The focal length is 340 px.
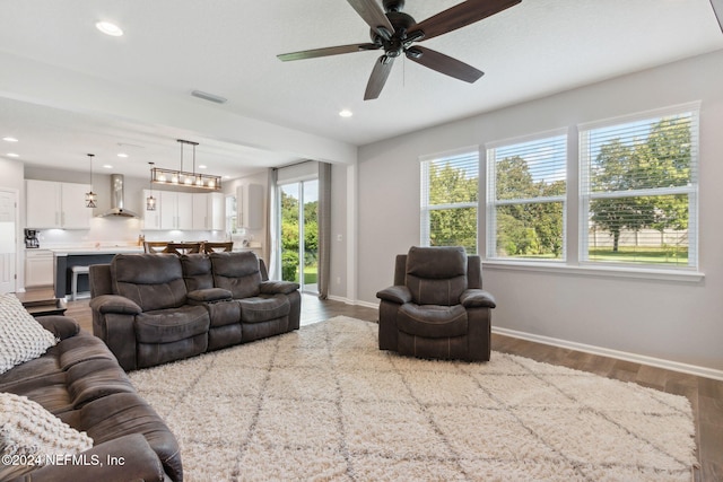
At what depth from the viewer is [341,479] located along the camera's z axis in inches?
64.2

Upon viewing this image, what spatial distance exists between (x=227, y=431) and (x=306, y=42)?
284 centimetres

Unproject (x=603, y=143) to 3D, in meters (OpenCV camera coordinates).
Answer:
(2.43, -0.97, 3.43)

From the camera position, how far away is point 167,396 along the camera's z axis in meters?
2.44

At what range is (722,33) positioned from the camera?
2584mm

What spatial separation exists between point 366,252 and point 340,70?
3087mm

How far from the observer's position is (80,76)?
3.24 meters

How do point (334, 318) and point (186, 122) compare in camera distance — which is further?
point (334, 318)

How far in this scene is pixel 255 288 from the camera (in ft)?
13.8

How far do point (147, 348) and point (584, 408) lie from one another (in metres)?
3.44

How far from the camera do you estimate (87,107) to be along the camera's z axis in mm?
3293

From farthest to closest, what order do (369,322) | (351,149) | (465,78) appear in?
(351,149), (369,322), (465,78)

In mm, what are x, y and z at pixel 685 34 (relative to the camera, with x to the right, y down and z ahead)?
(2475, -1581, 2615)

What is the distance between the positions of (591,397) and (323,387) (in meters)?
1.95

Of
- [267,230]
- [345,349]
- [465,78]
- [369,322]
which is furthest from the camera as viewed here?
[267,230]

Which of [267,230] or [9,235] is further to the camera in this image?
[267,230]

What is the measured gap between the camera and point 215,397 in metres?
2.42

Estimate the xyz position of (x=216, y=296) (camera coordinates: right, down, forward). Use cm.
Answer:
(-149, 57, 351)

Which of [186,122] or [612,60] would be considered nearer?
[612,60]

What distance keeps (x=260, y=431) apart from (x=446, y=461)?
106 cm

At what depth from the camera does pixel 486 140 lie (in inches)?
167

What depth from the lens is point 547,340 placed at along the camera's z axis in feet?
12.3

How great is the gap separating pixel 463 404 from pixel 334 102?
331cm
